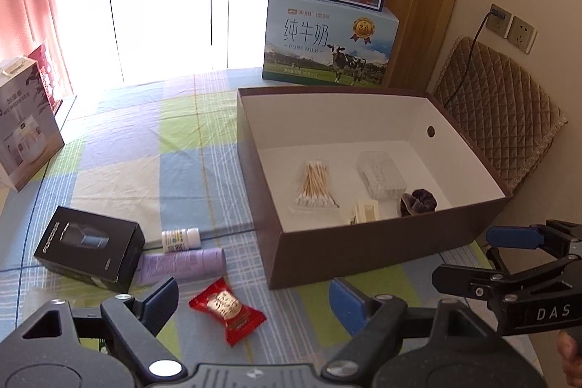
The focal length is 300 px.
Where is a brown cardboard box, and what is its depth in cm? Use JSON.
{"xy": [286, 125], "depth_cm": 45.6}
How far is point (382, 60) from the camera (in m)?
0.55
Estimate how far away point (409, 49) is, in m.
0.76
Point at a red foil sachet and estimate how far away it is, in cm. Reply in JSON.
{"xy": [241, 319], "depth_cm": 29.5}
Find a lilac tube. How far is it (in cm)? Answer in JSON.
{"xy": [205, 262], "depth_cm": 33.3}
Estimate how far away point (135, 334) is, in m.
0.07
